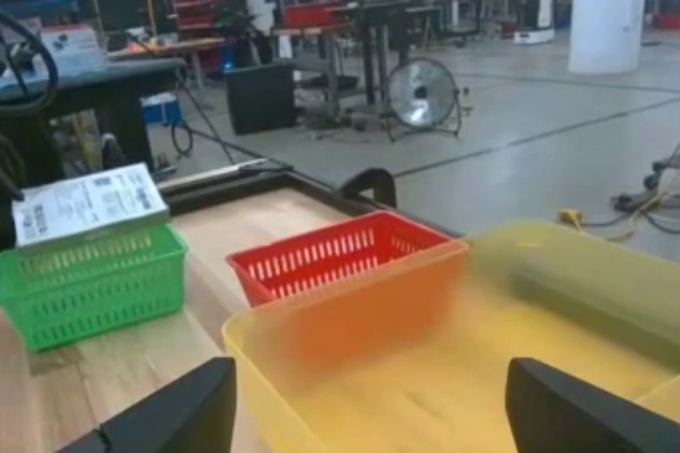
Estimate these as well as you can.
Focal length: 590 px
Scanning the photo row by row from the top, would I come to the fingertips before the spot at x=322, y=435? Yes
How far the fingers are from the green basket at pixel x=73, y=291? Around 15.9 inches
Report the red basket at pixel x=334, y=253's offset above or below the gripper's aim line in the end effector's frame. Down 3.9 inches
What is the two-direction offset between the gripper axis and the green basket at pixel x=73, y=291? Left 8.0 inches, down 4.5 inches
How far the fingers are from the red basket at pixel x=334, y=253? Around 15.3 inches
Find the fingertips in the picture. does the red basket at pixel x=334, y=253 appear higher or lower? Higher
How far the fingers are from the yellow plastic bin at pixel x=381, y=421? Around 9.9 inches
